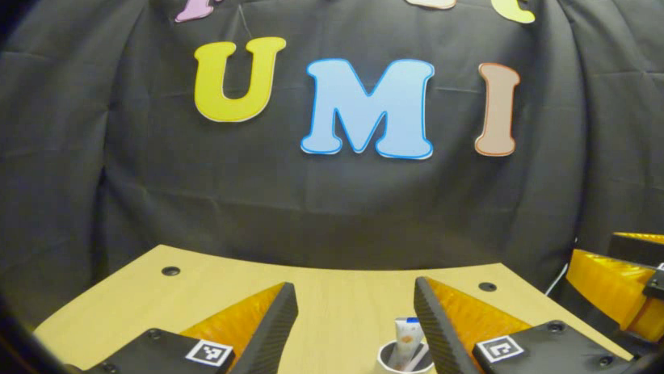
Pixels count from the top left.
Not the pixel distance, the real one: how far is point (x=472, y=127) from the desktop near (x=338, y=306)?
(1) 50 inches
(2) 25 inches
(3) 13 inches
2
Not the pixel distance, the real one: how far is point (x=312, y=82) from point (x=282, y=187)?
(1) 13 inches
(2) 3 inches
(3) 7 inches
1
Not the pixel distance, the real one: how far is point (x=544, y=248) from point (x=520, y=243)?
(1) 10 inches
(2) 5 inches
(3) 2 inches
2
Not the pixel distance, the real one: how far is point (x=289, y=256) from point (x=440, y=343)?
(1) 28 inches
(2) 57 inches
1
distance camera the desktop near (x=338, y=306)
(1) 14 inches
(2) 22 inches
(3) 51 inches
(4) 33 inches
2
How far from the camera would you say point (x=312, y=82) is?
(1) 65 inches
(2) 16 inches
(3) 26 inches
(4) 41 inches
3
